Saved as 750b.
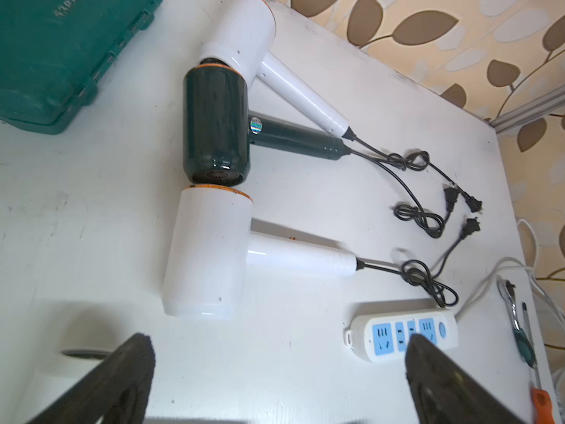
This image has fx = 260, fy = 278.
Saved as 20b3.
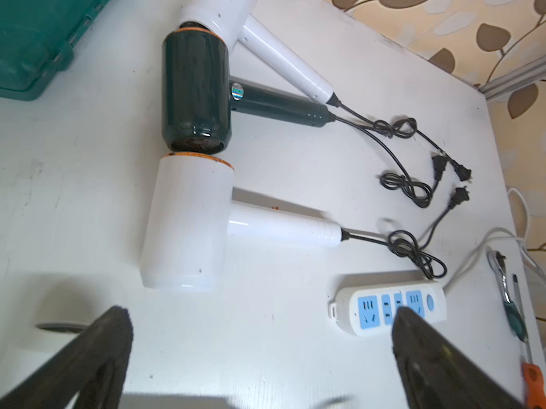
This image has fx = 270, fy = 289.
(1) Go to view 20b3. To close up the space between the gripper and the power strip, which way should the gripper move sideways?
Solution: right
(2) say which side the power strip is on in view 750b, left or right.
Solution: right
